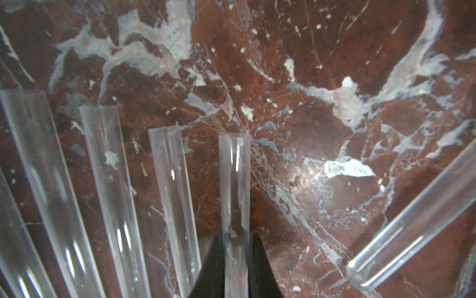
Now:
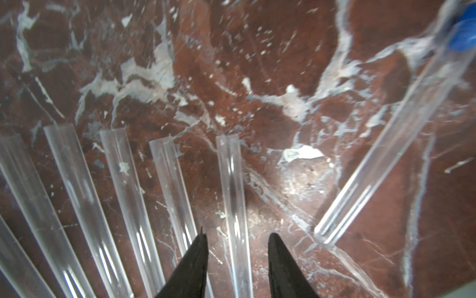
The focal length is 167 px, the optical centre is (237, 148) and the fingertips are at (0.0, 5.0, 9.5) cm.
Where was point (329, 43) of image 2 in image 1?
[411, 26]
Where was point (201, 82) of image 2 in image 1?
[228, 56]
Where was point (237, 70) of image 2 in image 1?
[278, 47]
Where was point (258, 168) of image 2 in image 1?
[288, 181]
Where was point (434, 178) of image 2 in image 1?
out of view
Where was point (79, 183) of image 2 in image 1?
[48, 173]
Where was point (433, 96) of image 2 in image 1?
out of view
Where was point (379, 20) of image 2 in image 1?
out of view
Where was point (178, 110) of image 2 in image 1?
[192, 92]
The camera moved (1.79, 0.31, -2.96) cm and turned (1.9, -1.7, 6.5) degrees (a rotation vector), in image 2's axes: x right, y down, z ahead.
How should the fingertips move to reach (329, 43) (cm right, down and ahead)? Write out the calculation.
Match in image 1: (411, 26)
Lens distortion: small
With the camera's turn undone = (411, 26) rotated by (-1.9, 1.7, -6.5) degrees = (402, 12)
Disparity in x = 402 - 329 = 73 px
Pixels from centre = 402 - 237 = 165 px
Depth = (focal length · move right - pixels from centre · move ahead) / disparity = (167 · 1.79 - 165 · (-2.96)) / 73 = (298.93 - (-488.4)) / 73 = 787.33 / 73 = 10.8 cm
Right of the camera ≈ 6.0 cm
Down from the camera ≈ -6.3 cm
Offset = (right, down, depth) - fingertips = (6.0, -6.3, 10.8) - (0.0, 5.0, 9.5) = (6.0, -11.3, 1.3) cm
Between the fingers? no
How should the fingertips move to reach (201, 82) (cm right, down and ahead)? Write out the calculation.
Match in image 1: (228, 56)
Lens distortion: small
With the camera's turn undone = (228, 56) rotated by (-1.9, 1.7, -6.5) degrees = (223, 65)
Disparity in x = 223 - 201 = 22 px
Pixels from centre = 223 - 237 = -14 px
Depth = (focal length · move right - pixels from centre · move ahead) / disparity = (167 · 1.79 - (-14) · (-2.96)) / 22 = (298.93 - 41.44) / 22 = 257.49 / 22 = 11.7 cm
Right of the camera ≈ -2.5 cm
Down from the camera ≈ -4.3 cm
Offset = (right, down, depth) - fingertips = (-2.5, -4.3, 11.7) - (0.0, 5.0, 9.5) = (-2.5, -9.3, 2.2) cm
Between the fingers? no
